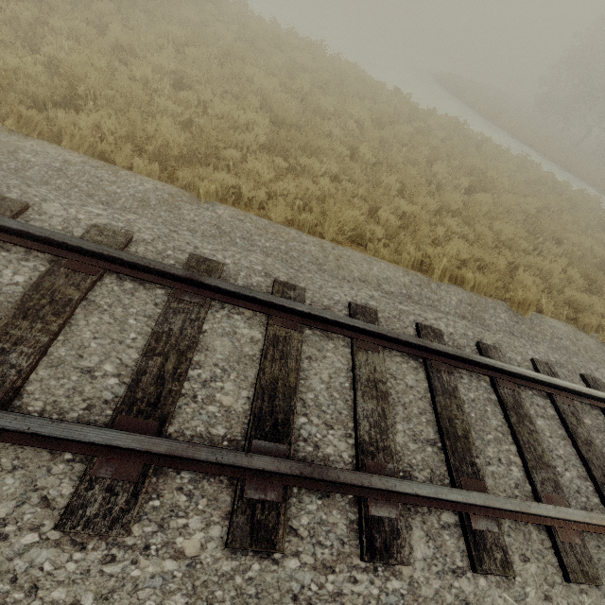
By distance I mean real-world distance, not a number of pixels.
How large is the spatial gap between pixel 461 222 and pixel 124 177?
7.57 meters

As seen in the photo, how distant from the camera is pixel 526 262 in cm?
761

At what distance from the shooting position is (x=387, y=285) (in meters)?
4.65

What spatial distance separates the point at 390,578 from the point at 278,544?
0.90m

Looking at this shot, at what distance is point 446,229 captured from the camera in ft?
24.5

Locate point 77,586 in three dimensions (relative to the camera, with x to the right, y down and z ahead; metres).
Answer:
(-1.24, 1.57, 1.67)

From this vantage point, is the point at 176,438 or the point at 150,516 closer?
the point at 150,516

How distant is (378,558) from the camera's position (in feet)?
7.20

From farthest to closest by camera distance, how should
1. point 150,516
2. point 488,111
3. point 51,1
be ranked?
1. point 488,111
2. point 51,1
3. point 150,516

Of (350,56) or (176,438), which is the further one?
(350,56)

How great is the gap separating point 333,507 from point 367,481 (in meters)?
0.33

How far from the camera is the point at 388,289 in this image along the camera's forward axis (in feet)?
15.1

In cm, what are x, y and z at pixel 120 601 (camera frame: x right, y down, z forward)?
(-102, 168, 170)

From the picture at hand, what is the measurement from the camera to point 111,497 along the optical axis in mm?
1893

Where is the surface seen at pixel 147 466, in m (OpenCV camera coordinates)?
(-1.05, 1.11, 2.05)

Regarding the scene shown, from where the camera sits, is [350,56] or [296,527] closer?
[296,527]

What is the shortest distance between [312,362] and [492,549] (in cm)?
215

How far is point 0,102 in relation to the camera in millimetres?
4117

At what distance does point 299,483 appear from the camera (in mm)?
2297

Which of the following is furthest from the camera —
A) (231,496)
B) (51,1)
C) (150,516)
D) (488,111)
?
(488,111)

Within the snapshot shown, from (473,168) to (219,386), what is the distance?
12826 millimetres

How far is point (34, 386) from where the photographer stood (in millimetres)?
2158

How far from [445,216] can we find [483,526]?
23.3ft
